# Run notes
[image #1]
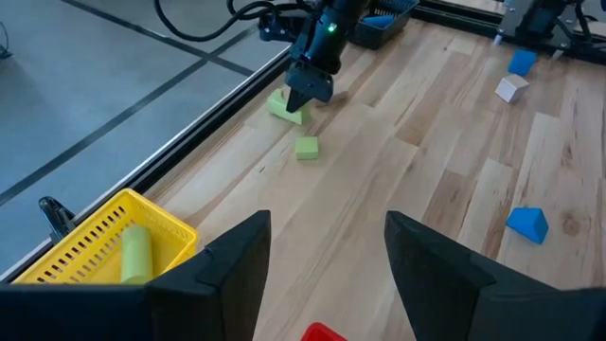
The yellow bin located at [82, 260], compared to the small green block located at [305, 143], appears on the left side in the image.
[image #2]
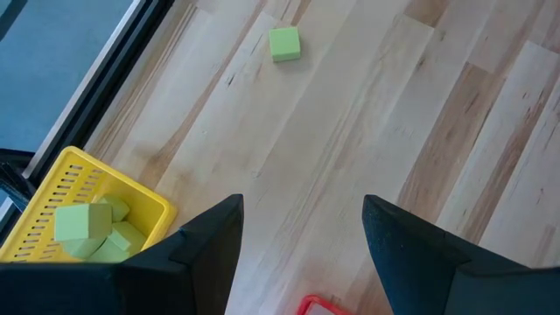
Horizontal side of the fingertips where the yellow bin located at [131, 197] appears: left
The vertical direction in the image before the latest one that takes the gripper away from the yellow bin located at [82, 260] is up.
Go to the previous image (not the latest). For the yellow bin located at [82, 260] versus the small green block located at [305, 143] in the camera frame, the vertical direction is down.
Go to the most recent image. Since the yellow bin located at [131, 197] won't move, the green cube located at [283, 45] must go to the left in the image to meet it.
